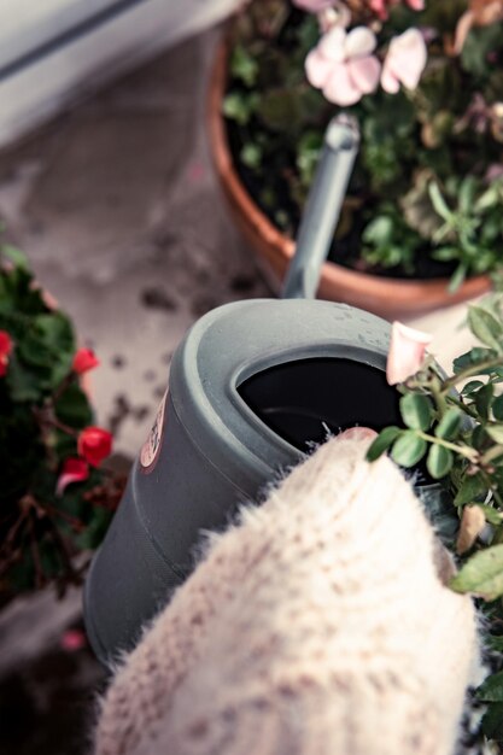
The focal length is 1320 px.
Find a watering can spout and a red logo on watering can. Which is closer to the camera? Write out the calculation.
Watering can spout: pixel (322, 209), depth ≈ 118.6 cm
Red logo on watering can: pixel (153, 440), depth ≈ 101.0 cm
Compare the depths: 101.0 < 118.6
Closer: red logo on watering can
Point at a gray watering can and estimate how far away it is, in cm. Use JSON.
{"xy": [239, 416], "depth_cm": 92.6}
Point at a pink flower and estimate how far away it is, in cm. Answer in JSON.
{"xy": [344, 65], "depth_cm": 125.4}
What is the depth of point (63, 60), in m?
1.764
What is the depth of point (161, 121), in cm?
194.9
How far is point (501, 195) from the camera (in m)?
1.496
